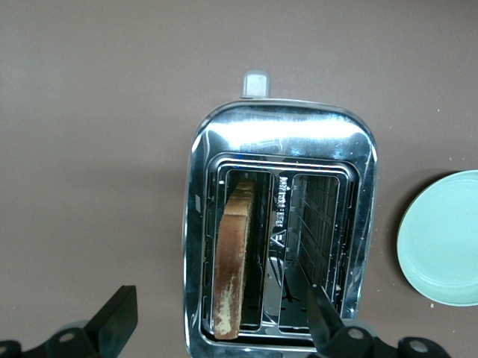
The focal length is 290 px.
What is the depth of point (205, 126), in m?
0.220
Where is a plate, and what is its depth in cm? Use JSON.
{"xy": [437, 244], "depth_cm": 41.7}
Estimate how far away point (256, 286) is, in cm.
24.4
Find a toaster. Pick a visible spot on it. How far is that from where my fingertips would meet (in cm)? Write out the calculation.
Where the fingertips would meet: at (223, 291), depth ≈ 16.4 cm
Toaster: at (306, 154), depth ≈ 22.0 cm
Ahead = object depth - fingertip depth = 22.0 - 16.4 = 5.6 cm
Right of the fingertips ≈ 6.0 cm
Down from the fingertips ≈ -8.3 cm
Distance = sqrt(ahead^2 + right^2 + down^2) = sqrt(5.6^2 + 6.0^2 + (-8.3)^2) = 11.7 cm
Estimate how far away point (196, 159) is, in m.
0.223
